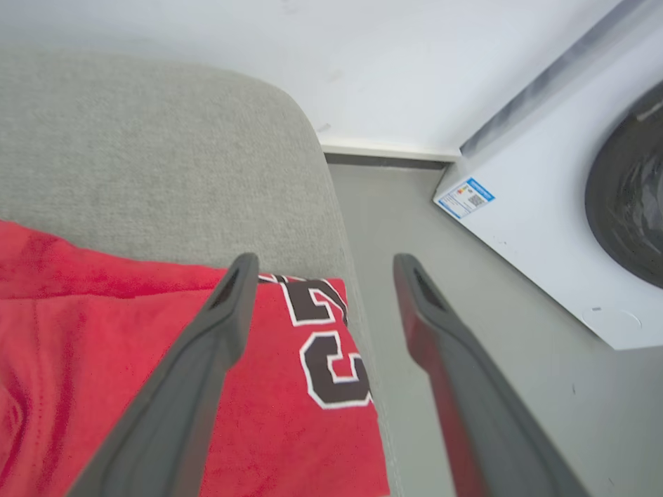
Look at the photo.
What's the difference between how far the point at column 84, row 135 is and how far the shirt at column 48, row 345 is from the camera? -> 7.2 centimetres
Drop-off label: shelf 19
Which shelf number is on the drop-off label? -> Shelf 19
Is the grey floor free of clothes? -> Yes, there are no clothes lying on the part of the floor I can see.
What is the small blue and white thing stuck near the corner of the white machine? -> A label sticker
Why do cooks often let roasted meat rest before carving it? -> Resting helps the meat hold on to its juices when it is cut.
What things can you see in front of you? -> I can see a red garment on a grey padded surface, a white appliance with a round dark door, a pale wall and a grey floor.
